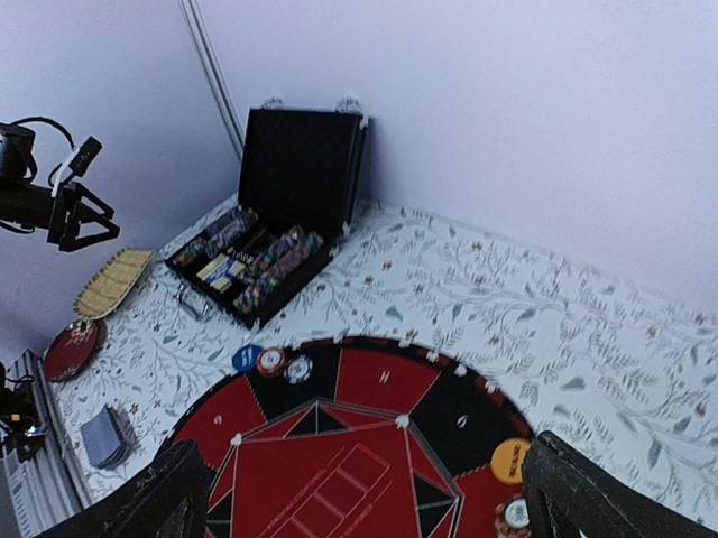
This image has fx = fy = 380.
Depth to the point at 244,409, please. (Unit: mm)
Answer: Approximately 451 millimetres.
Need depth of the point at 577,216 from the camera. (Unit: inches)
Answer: Approximately 18.7 inches.
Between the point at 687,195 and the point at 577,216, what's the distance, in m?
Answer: Approximately 0.164 metres.
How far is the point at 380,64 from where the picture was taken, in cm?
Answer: Approximately 53.2 centimetres.
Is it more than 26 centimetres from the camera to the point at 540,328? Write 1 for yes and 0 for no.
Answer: 1
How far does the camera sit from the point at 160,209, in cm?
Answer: Approximately 83.0 centimetres.
